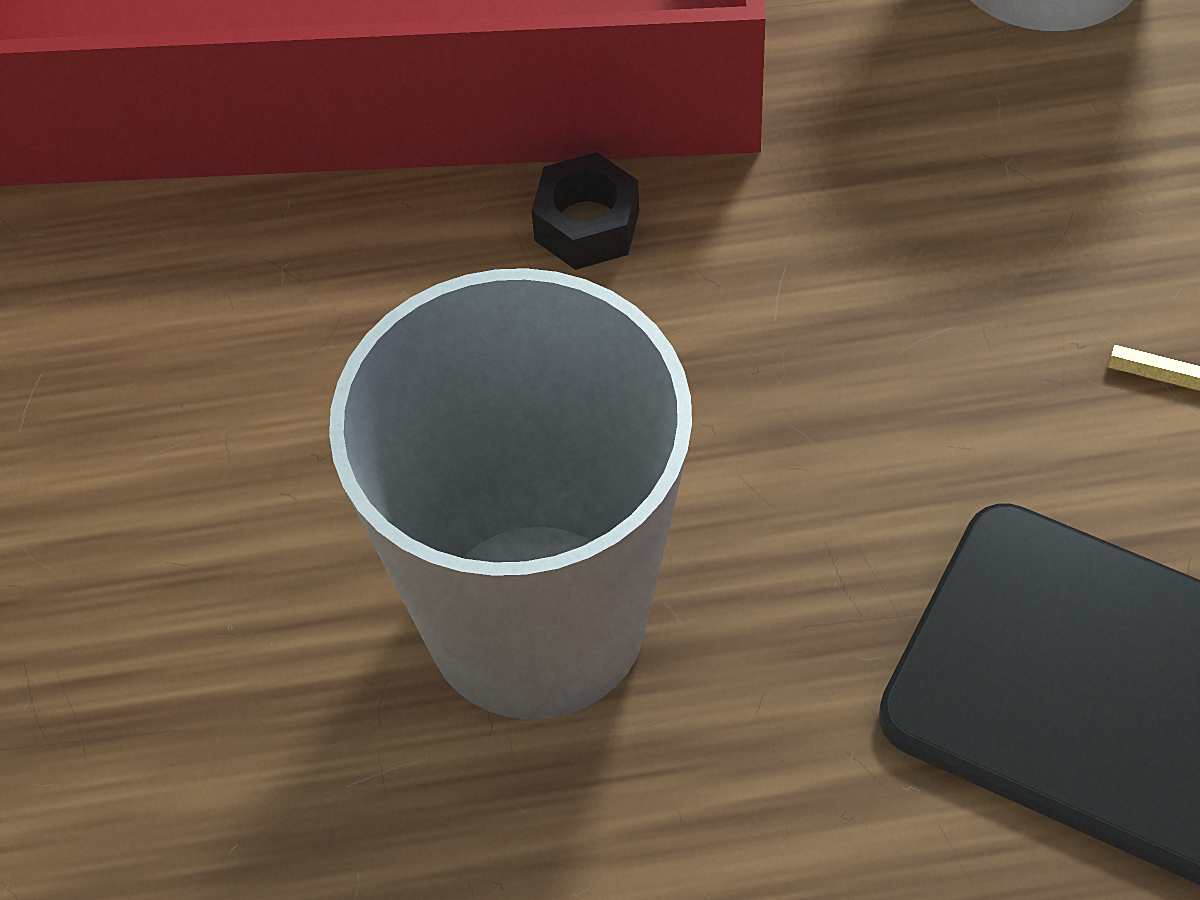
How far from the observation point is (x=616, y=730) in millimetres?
559

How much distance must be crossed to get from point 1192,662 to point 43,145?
327mm

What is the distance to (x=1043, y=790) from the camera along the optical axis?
0.538 meters

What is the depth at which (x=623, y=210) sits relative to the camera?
622 mm

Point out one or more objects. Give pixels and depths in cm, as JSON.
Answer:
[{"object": "cup", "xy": [517, 473], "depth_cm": 56.7}]

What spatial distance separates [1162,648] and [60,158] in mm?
316

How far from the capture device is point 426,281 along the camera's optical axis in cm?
62.9

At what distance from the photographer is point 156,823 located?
55.1cm

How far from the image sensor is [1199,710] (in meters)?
0.547

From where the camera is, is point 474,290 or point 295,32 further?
point 295,32

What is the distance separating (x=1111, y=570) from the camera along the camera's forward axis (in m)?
0.567

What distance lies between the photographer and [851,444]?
598 millimetres

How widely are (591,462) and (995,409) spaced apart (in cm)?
11.2

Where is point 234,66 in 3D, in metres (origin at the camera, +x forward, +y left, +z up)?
(0.612, 0.094, 0.099)

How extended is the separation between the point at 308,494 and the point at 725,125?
15.1cm

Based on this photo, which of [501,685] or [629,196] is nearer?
[501,685]

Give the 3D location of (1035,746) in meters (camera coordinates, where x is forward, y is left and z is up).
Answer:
(0.544, -0.100, -0.068)

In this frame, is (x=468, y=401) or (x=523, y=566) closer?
(x=523, y=566)
